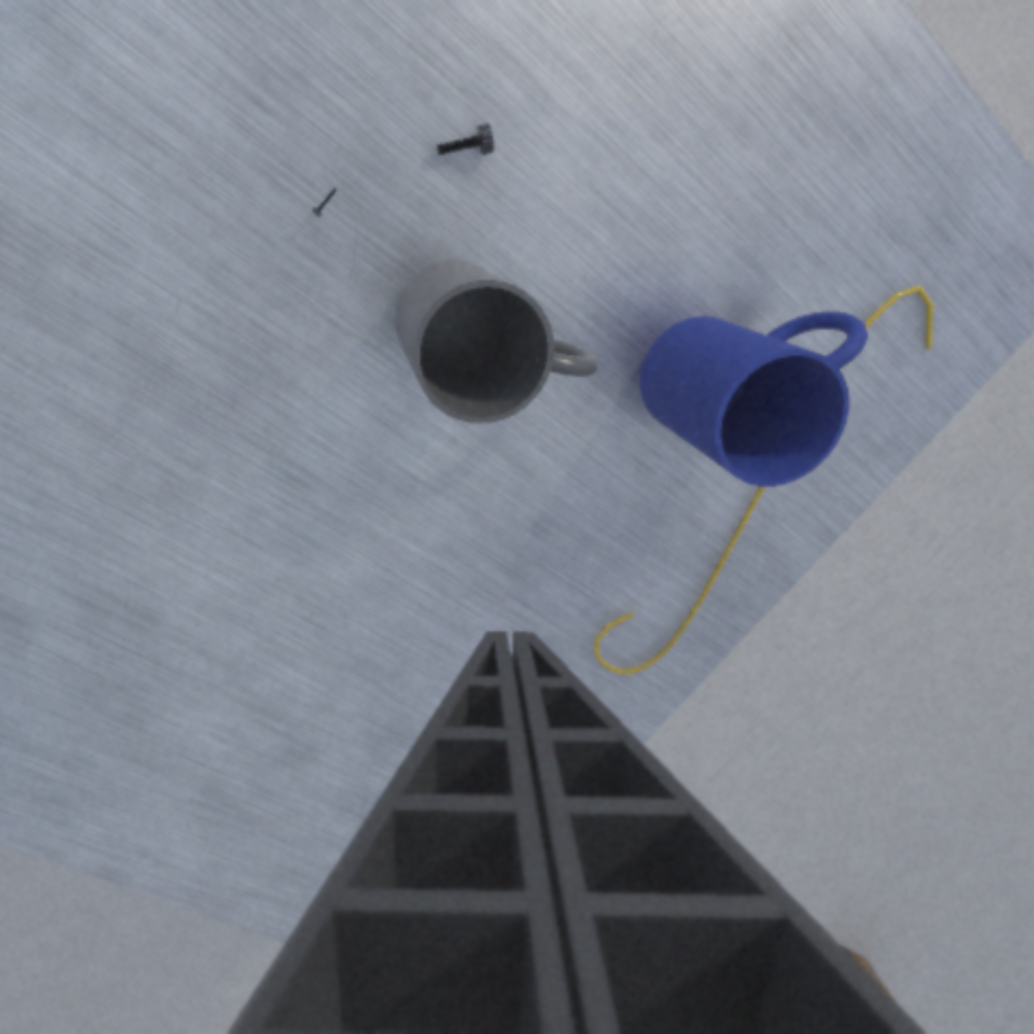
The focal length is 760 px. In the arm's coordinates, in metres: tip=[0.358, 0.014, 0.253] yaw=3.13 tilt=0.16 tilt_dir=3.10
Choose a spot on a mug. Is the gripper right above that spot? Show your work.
Mug: pixel (479, 343)
Going straight down, the gripper lands at: (376, 324)
Gap right in the image ≈ 0.059 m
Gap up in the image ≈ -0.011 m
Image right, in the arm's axes = (cos(yaw), sin(yaw)) = (cos(3.13), sin(3.13)) = (-1.000, 0.012)
Image up, in the arm's axes = (-sin(yaw), cos(yaw)) = (-0.012, -1.000)
Move = gap right × image right + gap up × image up = 0.059 × (-1.000, 0.012) + (-0.011) × (-0.012, -1.000) = (-0.059, 0.012) m
Goal = tip + move = (0.358, 0.014) + (-0.059, 0.012) = (0.299, 0.026) m
Length of the move = √((-0.059)² + 0.012²) = 0.060 m
Lined up (within 0.02 m)? 0.060 ≥ 0.02, so no
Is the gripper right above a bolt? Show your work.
Bolt: pixel (470, 143)
Going straight down, the gripper lands at: (376, 324)
Gap right in the image ≈ 0.050 m
Gap up in the image ≈ 0.094 m
Image right, in the arm's axes = (cos(yaw), sin(yaw)) = (cos(3.13), sin(3.13)) = (-1.000, 0.012)
Image up, in the arm's axes = (-sin(yaw), cos(yaw)) = (-0.012, -1.000)
Move = gap right × image right + gap up × image up = 0.050 × (-1.000, 0.012) + 0.094 × (-0.012, -1.000) = (-0.051, -0.093) m
Goal = tip + move = (0.358, 0.014) + (-0.051, -0.093) = (0.307, -0.079) m
Length of the move = √((-0.051)² + (-0.093)²) = 0.106 m
Lined up (within 0.02 m)? 0.106 ≥ 0.02, so no
